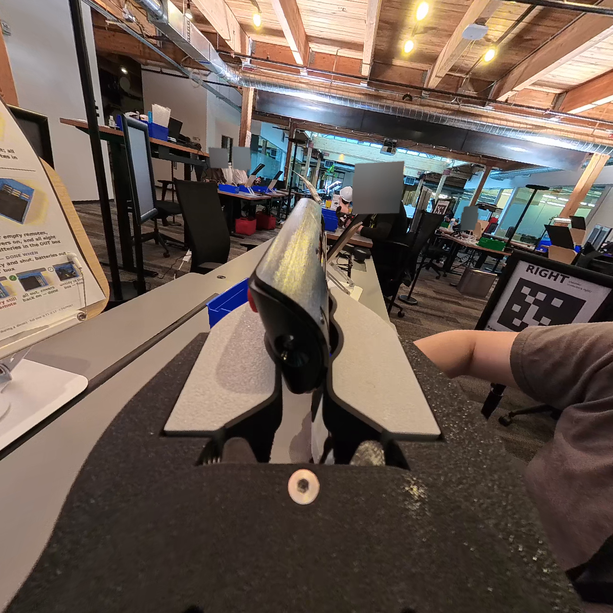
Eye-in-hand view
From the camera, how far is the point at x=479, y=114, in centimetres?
466.6 centimetres

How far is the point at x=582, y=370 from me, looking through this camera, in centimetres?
35.5 centimetres

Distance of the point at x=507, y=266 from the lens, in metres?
0.763 metres

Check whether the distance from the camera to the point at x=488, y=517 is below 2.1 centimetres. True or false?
false

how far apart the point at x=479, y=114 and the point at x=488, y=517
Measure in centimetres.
658.7 centimetres

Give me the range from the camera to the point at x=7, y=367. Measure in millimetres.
393 millimetres

